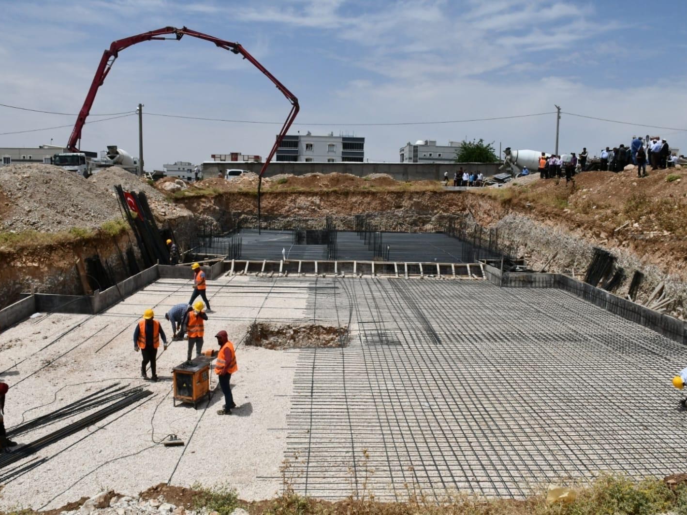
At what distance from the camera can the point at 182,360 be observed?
8435 mm

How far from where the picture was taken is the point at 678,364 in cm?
857

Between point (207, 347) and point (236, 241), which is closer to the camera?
point (207, 347)

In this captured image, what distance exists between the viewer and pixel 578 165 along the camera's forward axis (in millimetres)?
23292

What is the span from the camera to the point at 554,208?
17.9m

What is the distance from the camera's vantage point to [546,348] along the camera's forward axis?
30.5 ft

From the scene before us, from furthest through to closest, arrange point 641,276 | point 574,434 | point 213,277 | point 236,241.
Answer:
point 236,241 > point 213,277 > point 641,276 > point 574,434

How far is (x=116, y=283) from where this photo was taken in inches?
533

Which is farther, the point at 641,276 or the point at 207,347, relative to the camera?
the point at 641,276

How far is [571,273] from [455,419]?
10890mm

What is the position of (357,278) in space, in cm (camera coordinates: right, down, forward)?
(41, 65, 1518)

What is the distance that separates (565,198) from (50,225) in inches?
670

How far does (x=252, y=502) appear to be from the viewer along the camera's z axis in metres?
4.76

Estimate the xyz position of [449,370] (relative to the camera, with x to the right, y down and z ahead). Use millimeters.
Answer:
(1702, 1815, 8114)

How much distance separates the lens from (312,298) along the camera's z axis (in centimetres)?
1267

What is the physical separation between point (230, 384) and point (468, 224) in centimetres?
2073

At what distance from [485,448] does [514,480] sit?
2.03ft

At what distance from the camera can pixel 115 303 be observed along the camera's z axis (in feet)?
38.4

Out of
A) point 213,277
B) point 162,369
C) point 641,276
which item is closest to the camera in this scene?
point 162,369

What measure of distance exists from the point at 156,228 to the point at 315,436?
1225cm

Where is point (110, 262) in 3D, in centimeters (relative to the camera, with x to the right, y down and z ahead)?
(-658, 14, 1431)

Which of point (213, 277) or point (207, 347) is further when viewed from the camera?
point (213, 277)

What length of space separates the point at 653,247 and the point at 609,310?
2346mm
